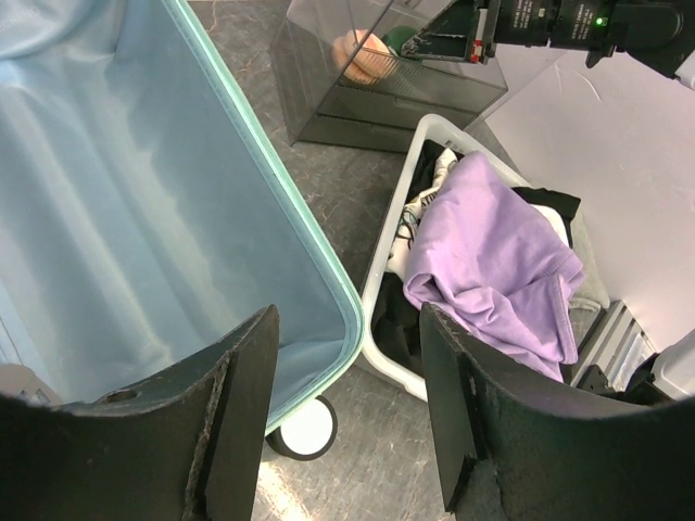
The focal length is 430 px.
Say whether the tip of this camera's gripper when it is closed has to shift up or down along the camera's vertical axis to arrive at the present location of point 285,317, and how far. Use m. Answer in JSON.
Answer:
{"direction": "down", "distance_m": 0.031}

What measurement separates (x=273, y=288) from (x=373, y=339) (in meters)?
0.101

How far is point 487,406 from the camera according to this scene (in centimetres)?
7.5

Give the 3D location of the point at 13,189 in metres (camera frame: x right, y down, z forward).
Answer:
(-0.271, -0.058, 0.335)

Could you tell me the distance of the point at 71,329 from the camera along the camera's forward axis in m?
0.322

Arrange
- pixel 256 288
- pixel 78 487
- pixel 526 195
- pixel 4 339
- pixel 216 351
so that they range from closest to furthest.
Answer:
pixel 78 487
pixel 216 351
pixel 4 339
pixel 256 288
pixel 526 195

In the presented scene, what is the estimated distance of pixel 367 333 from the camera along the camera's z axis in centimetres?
35.0

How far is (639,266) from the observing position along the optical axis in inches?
30.43

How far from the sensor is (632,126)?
0.691m

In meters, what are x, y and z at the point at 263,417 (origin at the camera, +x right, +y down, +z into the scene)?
(-0.026, 0.045, 0.122)

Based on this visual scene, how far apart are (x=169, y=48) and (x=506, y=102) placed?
2.084 ft

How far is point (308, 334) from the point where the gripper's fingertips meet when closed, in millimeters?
227

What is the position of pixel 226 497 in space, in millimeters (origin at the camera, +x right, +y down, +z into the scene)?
(-27, 49, 88)

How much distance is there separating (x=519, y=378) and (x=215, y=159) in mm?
360

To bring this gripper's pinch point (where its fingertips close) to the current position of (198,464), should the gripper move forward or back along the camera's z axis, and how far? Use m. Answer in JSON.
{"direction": "back", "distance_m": 0.076}

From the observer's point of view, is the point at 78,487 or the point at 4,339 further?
the point at 4,339

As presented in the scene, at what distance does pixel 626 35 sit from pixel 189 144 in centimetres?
41.0

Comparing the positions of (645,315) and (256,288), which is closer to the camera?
(256,288)

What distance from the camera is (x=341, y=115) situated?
498 millimetres

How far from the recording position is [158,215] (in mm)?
391

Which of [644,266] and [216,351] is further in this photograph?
[644,266]

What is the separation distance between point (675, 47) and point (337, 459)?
1.567 feet

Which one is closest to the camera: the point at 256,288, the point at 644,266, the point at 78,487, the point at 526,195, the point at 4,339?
the point at 78,487

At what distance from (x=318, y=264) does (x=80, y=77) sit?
11.70 inches

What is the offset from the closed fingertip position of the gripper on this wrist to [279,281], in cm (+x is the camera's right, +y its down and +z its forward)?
(-6.4, -0.1, 22.8)

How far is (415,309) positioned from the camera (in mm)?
376

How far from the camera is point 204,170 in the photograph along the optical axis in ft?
1.302
